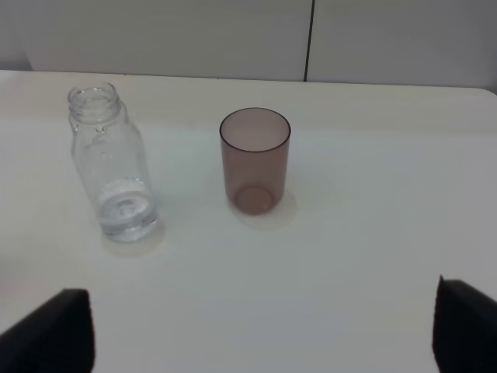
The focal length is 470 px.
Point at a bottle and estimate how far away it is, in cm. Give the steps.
Position in the image: (110, 165)
Opposite edges: (76, 170), (144, 156)
Span in the image = √((144 - 76)² + (170 - 156)²) = 69 px
True span ≈ 6.2 cm
Depth = focal length · true span / span in the image = 470 · 6.2 / 69 = 42.2 cm
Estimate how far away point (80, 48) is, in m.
0.702
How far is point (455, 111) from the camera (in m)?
0.670
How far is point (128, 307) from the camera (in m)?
0.448
